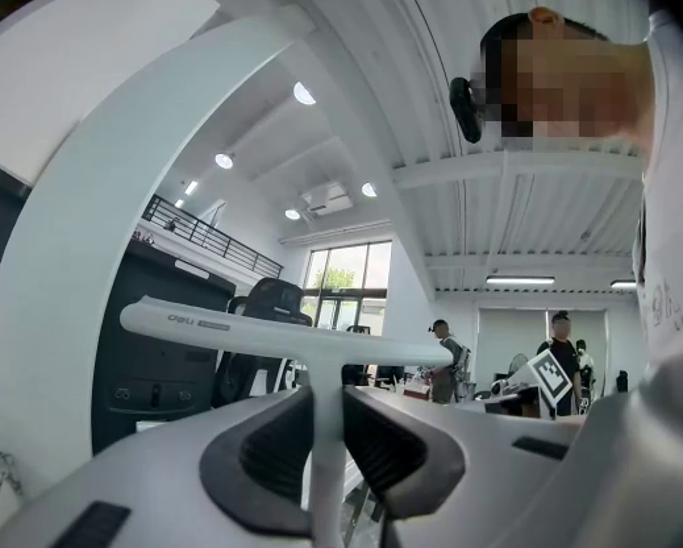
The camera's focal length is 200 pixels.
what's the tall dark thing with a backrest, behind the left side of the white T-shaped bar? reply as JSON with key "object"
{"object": "office chair"}
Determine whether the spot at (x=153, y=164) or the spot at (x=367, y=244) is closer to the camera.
spot at (x=153, y=164)
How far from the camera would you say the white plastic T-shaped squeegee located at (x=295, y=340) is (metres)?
0.11
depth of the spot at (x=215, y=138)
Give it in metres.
3.99
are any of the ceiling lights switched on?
Yes, several ceiling lights are on.
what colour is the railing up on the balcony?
The balcony railing is black.
